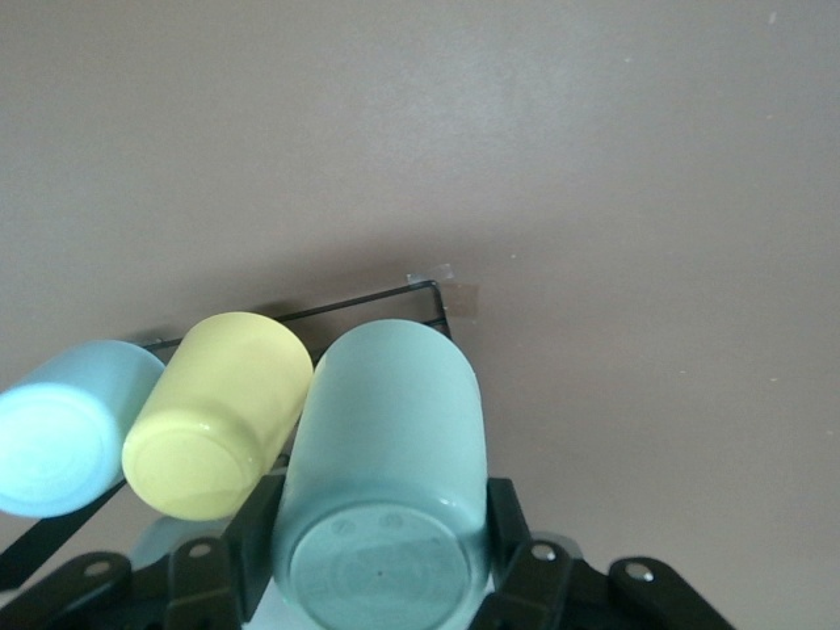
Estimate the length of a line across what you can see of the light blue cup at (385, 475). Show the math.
True span: about 5.6 cm
Edges: (288, 475), (486, 475)
Span in pixels = 486 - 288 = 198 px
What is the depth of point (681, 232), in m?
0.34
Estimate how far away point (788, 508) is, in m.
0.40
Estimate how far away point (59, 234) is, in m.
0.34
